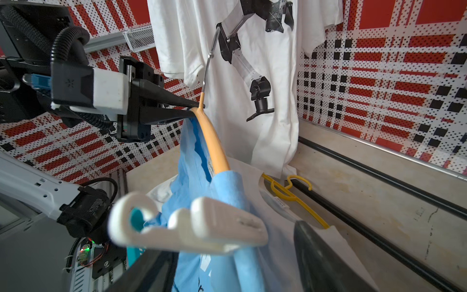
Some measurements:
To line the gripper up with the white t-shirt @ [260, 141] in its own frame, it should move 75 millimetres right and 134 millimetres down.
